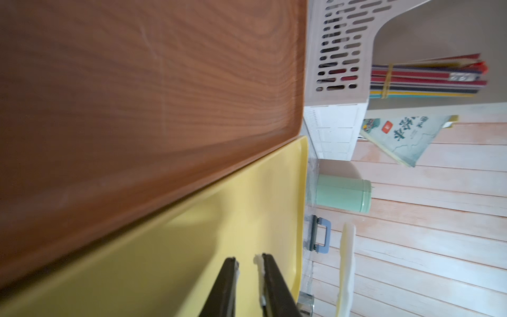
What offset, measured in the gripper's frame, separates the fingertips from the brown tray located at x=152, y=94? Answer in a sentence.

It needs 3.3 centimeters to the left, 8.0 centimeters up and 0.2 centimeters forward.

